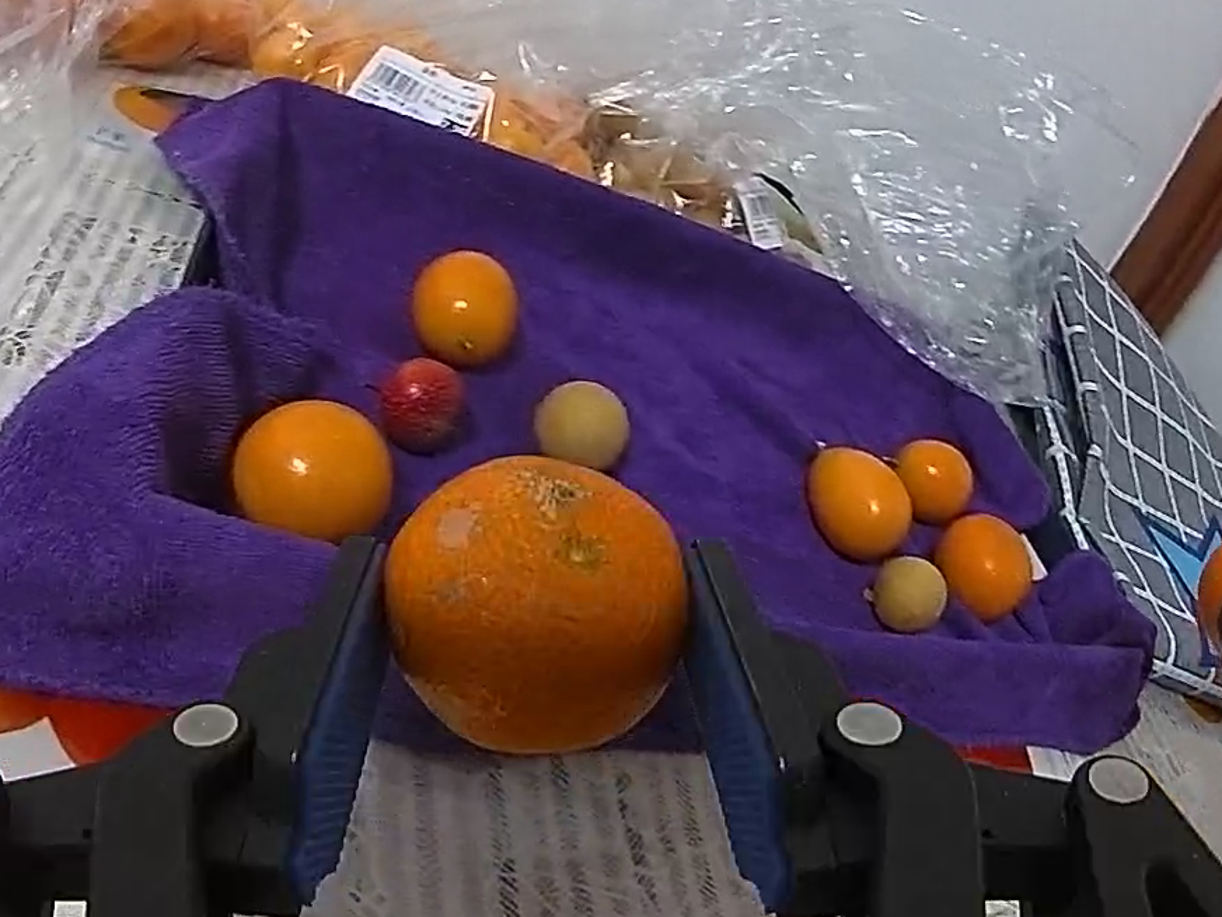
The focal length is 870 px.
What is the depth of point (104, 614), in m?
0.14
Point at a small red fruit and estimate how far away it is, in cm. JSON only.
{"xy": [419, 403], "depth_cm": 21.7}
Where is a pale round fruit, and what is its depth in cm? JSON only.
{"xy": [583, 428], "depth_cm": 23.6}
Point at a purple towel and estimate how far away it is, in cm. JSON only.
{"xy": [93, 560], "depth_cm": 13.5}
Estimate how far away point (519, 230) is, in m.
0.33
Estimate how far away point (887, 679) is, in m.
0.20
